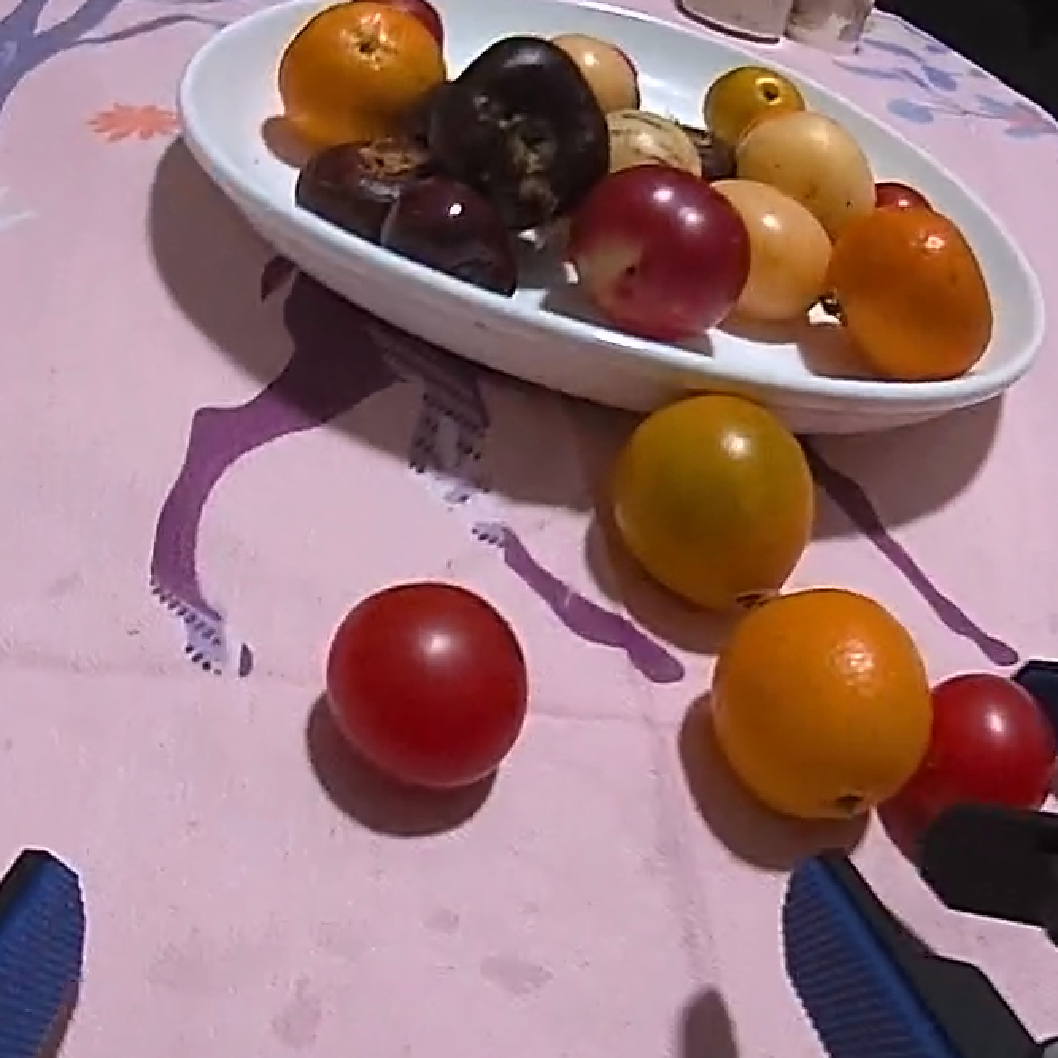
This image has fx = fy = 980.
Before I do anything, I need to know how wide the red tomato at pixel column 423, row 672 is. Around 2.8 cm, I'd say.
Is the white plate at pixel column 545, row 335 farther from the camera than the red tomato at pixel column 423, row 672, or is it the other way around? The white plate, I'd say.
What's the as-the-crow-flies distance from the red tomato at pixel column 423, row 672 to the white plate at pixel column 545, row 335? Just about 7.3 cm.
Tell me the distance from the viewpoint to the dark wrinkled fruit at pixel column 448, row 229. Approximately 18.8 cm.
